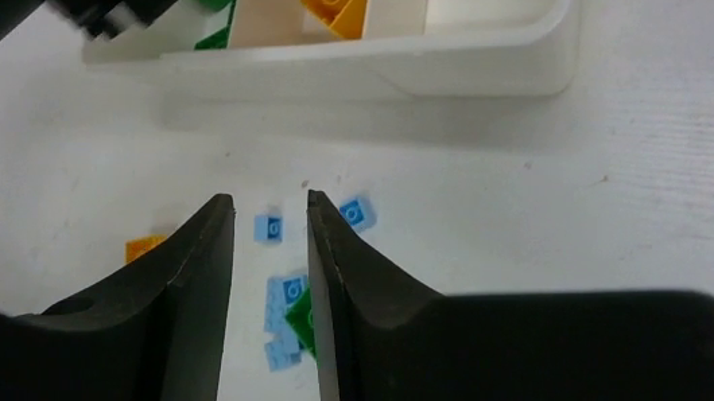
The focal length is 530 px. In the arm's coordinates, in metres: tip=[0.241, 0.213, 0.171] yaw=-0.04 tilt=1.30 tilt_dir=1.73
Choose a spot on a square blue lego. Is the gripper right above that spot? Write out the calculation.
Square blue lego: pixel (359, 213)
Spot straight below the gripper: (459, 259)
Error right in the image ~ -0.049 m
Error up in the image ~ 0.028 m
Image right, in the arm's axes = (cos(yaw), sin(yaw)) = (cos(-0.04), sin(-0.04)) = (0.999, -0.040)
Image up, in the arm's axes = (-sin(yaw), cos(yaw)) = (0.040, 0.999)
Move = error right * image right + error up * image up = -0.049 * (0.999, -0.040) + 0.028 * (0.040, 0.999) = (-0.048, 0.030) m
Goal = tip + move = (0.241, 0.213) + (-0.048, 0.030) = (0.193, 0.243) m
Length of the move = sqrt((-0.048)**2 + 0.030**2) = 0.057 m
Lined up (within 0.02 m)? 0.057 >= 0.02, so no
